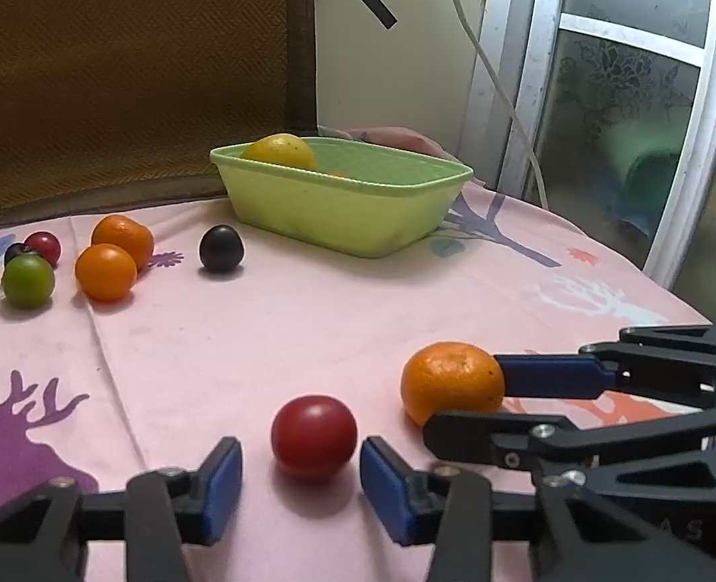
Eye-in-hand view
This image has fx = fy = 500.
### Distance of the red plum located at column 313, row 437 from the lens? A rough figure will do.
143 millimeters

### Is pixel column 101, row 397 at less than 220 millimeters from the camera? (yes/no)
yes

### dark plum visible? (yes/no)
yes

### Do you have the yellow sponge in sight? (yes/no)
no

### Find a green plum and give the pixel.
column 27, row 281

